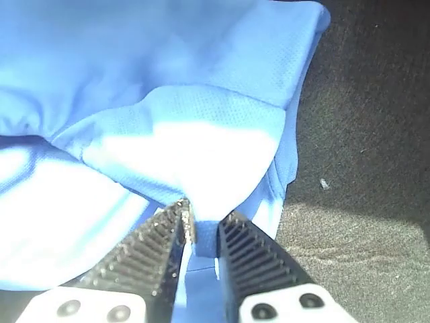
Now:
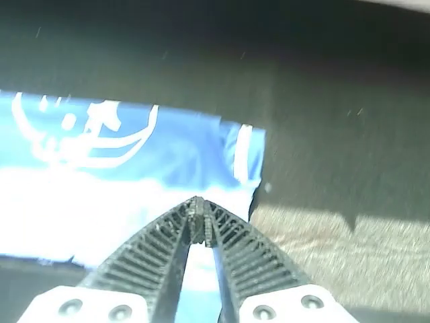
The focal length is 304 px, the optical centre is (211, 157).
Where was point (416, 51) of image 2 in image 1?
out of view
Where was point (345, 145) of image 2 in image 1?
out of view
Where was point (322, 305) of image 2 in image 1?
on the gripper
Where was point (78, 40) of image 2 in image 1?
out of view
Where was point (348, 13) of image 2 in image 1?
out of view
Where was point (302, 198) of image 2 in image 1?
[369, 201]
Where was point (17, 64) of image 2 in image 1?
out of view
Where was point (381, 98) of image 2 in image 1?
out of view
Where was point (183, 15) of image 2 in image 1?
out of view
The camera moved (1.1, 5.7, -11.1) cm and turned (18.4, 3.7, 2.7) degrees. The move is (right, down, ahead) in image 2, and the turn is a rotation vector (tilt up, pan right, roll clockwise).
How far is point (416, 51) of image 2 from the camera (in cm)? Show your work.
Same point in image 1: out of view, so can't triangulate
Estimated depth ≈ 38.2 cm
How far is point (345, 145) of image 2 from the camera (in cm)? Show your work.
Same point in image 1: out of view, so can't triangulate
Estimated depth ≈ 34.6 cm
